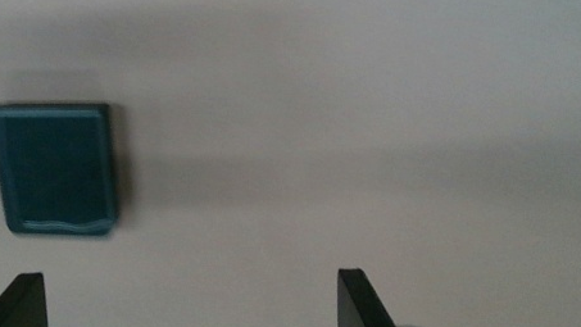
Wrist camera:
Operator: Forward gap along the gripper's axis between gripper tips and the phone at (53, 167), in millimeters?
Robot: 125
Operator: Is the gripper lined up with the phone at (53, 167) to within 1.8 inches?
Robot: no
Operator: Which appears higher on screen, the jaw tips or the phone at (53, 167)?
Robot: the phone at (53, 167)
